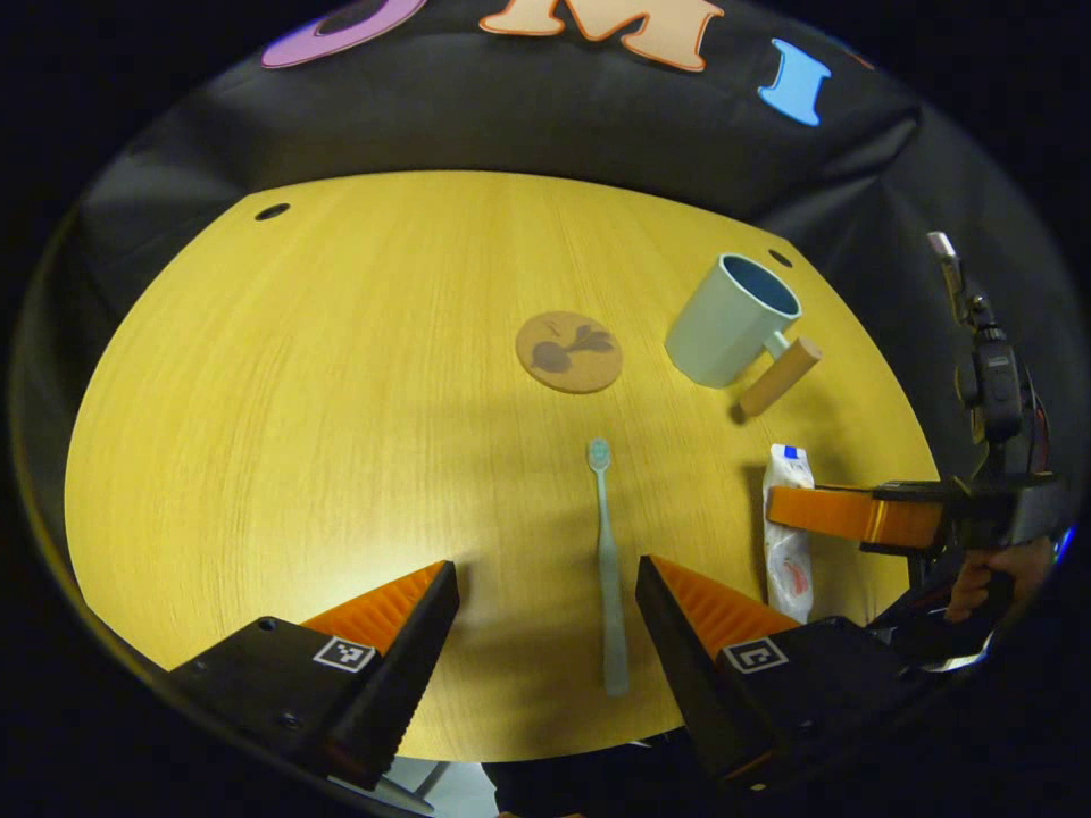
Is the round cork coaster's width under 10 cm? Format: JSON

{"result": true}

Tell me the distance between the pale toothbrush at (600, 456) and the round cork coaster at (569, 353). Give it in cm. Format: JSON

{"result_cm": 10}

What's the z-distance of the round cork coaster from the camera, in cm? Format: JSON

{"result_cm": 27}

